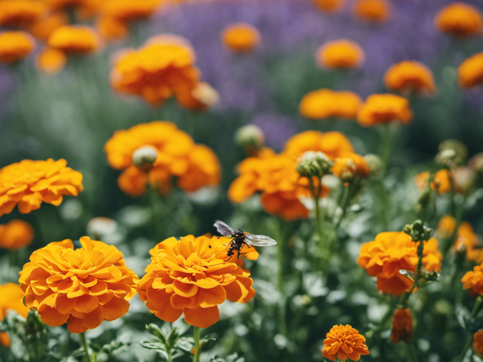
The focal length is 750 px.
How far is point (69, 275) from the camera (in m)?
0.293
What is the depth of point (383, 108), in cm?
42.1
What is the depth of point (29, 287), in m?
0.296
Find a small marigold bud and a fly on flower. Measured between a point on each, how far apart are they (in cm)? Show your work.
Small marigold bud: pixel (402, 326), depth ≈ 33.3 cm
Fly on flower: pixel (241, 238), depth ≈ 32.8 cm
Offset across the image ≈ 8.1 cm
Depth offset = 33.3 - 32.8 = 0.5 cm
Total distance = sqrt(offset across the image^2 + depth offset^2) = sqrt(8.1^2 + 0.5^2) = 8.1 cm
